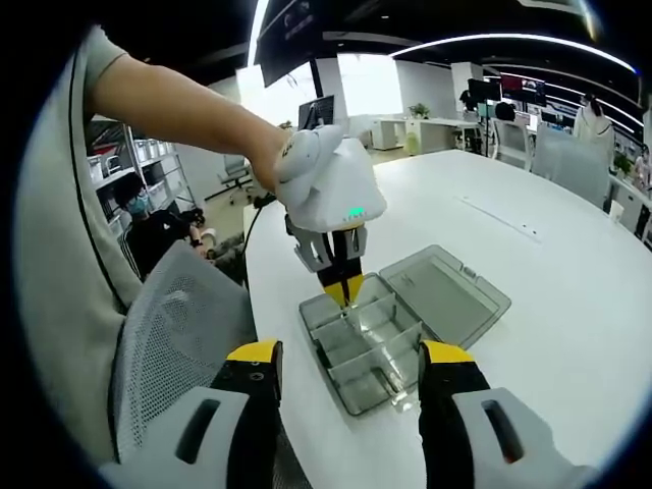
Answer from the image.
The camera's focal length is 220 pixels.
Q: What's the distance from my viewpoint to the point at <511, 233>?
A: approx. 37.8 cm
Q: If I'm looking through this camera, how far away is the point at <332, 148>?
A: approx. 12.5 cm
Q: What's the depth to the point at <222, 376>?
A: approx. 6.8 cm
